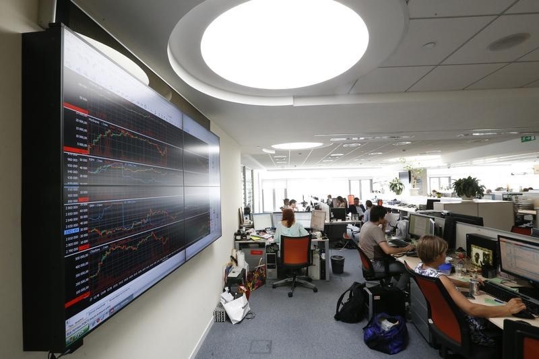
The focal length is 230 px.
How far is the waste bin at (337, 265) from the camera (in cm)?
444.5
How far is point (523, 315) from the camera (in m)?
1.581
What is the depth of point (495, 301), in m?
1.815
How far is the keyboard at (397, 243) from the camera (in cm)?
345.1
